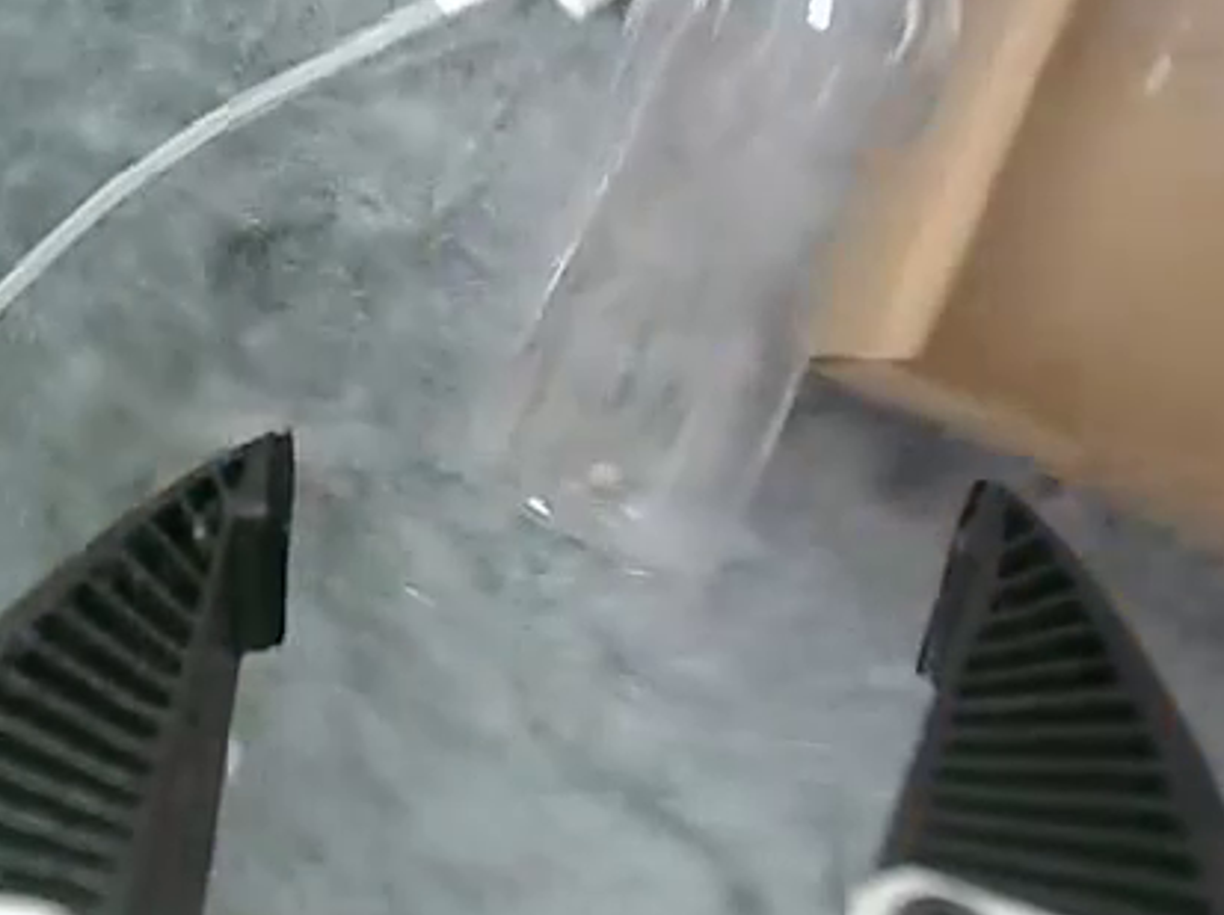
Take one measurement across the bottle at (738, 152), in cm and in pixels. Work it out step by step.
Real span ≈ 3.8 cm
Endpoints: (618, 102), (845, 197)
Apparent span = sqrt((845 - 618)^2 + (197 - 102)^2) = 246 px
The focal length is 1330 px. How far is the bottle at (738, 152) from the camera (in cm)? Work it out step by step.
Distance from the camera = focal length * real span / apparent span = 1330 * 3.8 / 246 = 20.5 cm
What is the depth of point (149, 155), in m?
0.221
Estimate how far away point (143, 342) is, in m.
0.219
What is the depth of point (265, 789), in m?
0.209
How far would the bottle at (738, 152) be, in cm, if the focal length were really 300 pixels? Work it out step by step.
Distance from the camera = focal length * real span / apparent span = 300 * 3.8 / 246 = 4.6 cm
